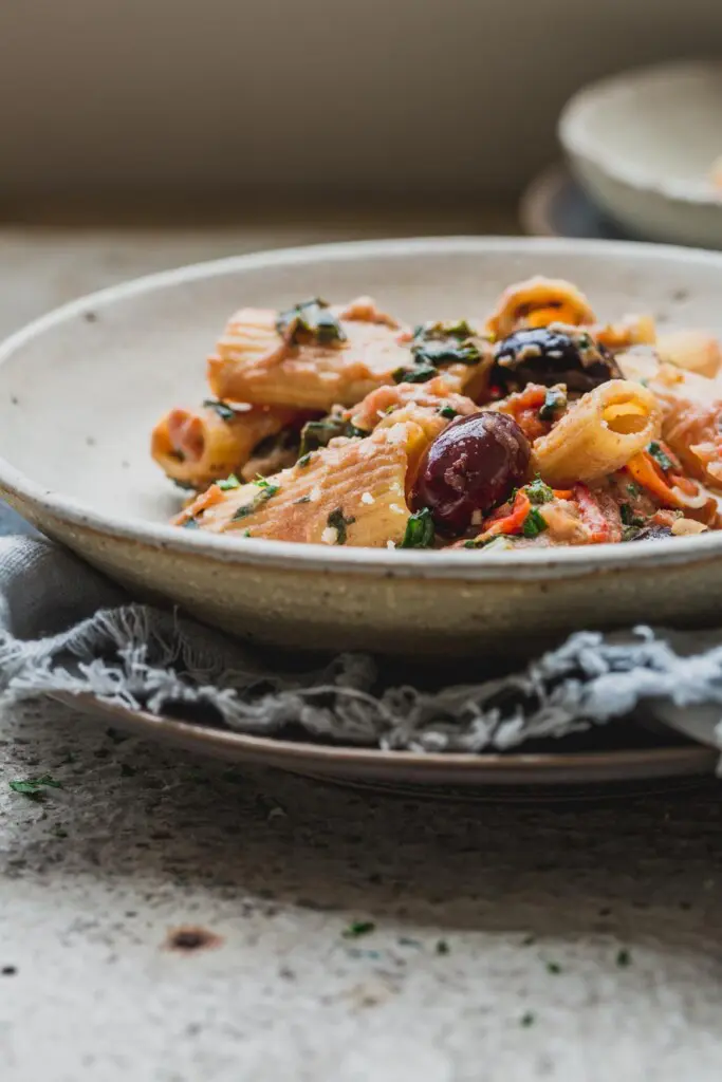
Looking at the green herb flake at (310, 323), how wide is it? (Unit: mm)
8 mm
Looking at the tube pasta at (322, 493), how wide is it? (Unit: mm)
16 mm
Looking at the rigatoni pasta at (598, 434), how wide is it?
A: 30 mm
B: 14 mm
B: 14 mm
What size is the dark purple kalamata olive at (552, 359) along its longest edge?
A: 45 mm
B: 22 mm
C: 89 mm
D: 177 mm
B: 22 mm
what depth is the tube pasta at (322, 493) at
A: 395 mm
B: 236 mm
A: 395 mm
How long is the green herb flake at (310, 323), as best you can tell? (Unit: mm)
13 mm
